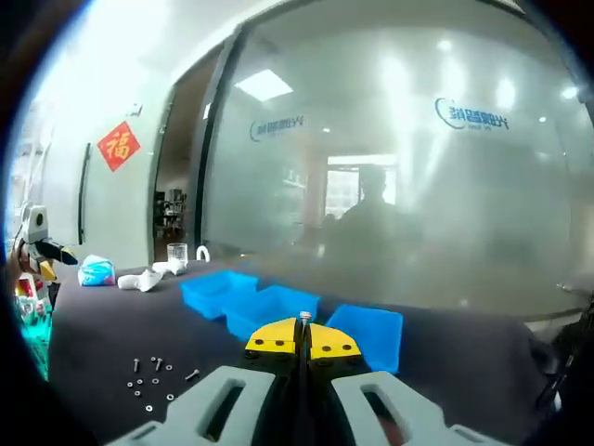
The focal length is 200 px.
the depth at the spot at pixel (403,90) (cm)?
41.5cm.
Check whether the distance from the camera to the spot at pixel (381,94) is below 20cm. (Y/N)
N.
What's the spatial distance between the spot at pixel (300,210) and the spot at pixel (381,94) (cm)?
43.9cm.
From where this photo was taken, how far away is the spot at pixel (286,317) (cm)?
39.2cm.
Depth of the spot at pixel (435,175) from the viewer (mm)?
406mm.
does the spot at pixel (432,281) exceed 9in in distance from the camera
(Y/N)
Y.
